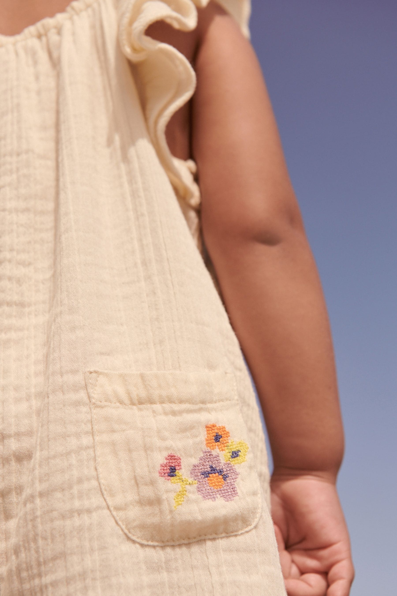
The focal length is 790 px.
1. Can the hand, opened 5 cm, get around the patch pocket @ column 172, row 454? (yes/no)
No
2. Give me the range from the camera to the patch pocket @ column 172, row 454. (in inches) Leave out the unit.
18
